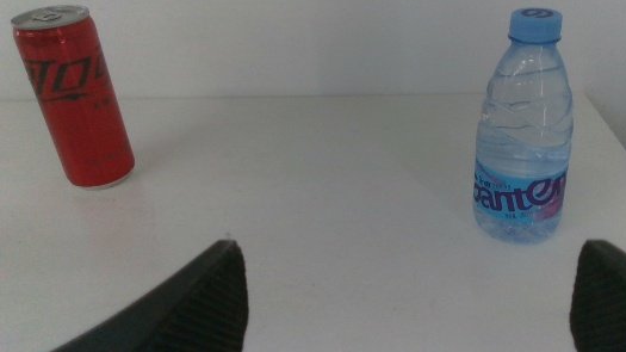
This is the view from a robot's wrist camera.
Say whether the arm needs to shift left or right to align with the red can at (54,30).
Left.

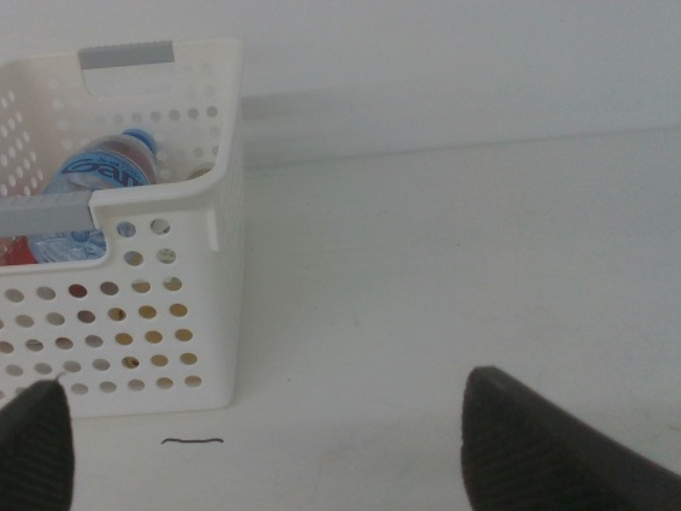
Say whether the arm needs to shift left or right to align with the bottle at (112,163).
Left.

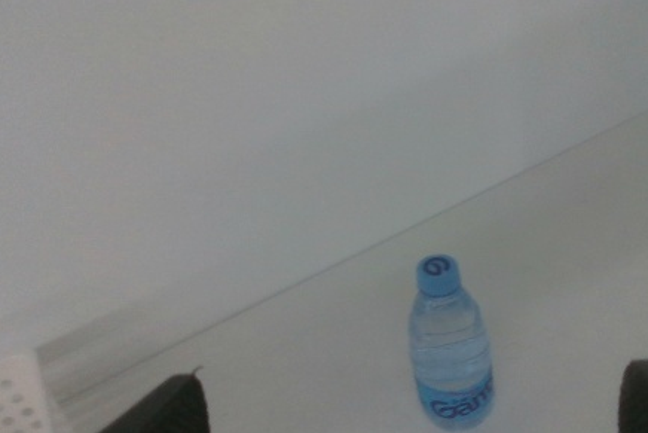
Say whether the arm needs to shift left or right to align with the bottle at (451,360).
Right.

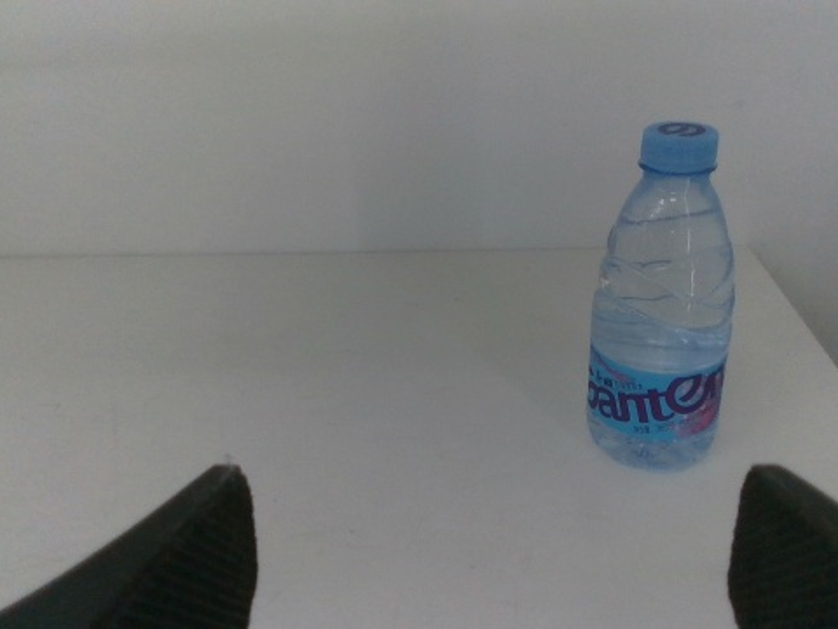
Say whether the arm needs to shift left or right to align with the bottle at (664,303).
Right.

